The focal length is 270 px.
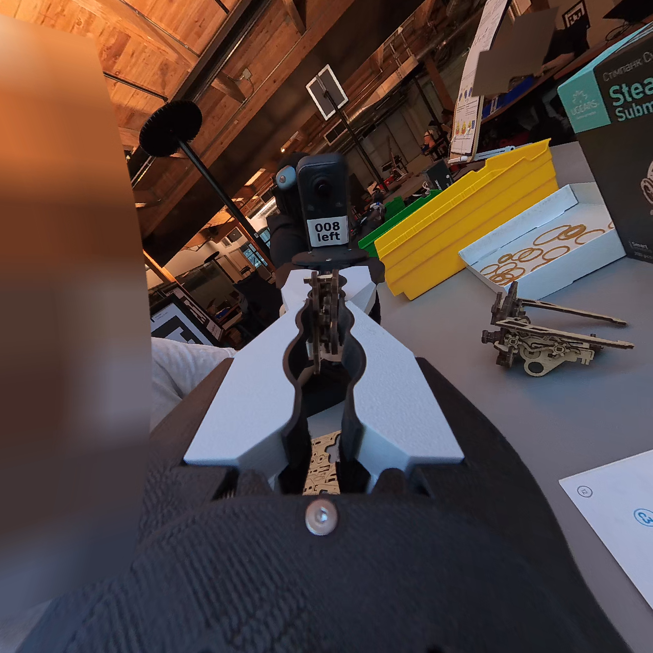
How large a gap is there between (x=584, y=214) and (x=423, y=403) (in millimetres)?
468

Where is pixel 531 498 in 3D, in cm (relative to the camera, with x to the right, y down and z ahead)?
(4.2, 3.5, 5.6)

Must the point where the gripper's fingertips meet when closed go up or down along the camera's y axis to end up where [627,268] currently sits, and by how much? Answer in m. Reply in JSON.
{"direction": "up", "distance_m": 0.042}

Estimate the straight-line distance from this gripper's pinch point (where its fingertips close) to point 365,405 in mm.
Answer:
85

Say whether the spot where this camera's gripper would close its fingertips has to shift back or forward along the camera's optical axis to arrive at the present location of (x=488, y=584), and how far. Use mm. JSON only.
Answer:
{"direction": "back", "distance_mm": 111}

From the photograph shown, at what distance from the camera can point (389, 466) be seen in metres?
0.065

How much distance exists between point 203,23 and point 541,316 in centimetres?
470.2

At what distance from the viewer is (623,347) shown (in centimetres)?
18.1

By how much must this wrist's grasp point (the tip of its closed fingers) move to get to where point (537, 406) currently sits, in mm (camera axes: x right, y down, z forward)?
(163, 74, 56)

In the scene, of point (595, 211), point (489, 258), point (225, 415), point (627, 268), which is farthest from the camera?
point (489, 258)

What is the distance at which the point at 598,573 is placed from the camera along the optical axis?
0.423ft

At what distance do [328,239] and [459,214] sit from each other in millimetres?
274

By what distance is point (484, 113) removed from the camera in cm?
369.7

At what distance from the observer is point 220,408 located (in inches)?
3.00

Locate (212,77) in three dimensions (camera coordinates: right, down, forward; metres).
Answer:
(-1.343, -2.927, 3.215)

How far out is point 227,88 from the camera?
3.784 metres

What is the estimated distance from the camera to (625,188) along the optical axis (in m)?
0.219

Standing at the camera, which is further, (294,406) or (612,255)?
(612,255)

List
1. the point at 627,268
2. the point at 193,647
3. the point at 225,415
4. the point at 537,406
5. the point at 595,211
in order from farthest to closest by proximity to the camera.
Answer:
the point at 595,211 → the point at 627,268 → the point at 537,406 → the point at 225,415 → the point at 193,647

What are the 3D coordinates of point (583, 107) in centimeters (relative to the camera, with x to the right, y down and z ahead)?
(19.7, -16.8, 20.9)

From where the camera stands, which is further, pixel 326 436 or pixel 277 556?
pixel 326 436

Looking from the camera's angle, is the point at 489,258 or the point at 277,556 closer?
the point at 277,556

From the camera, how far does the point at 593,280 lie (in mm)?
271

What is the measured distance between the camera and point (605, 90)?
0.614ft

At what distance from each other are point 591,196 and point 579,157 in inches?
11.26

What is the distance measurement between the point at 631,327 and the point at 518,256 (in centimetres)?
21.0
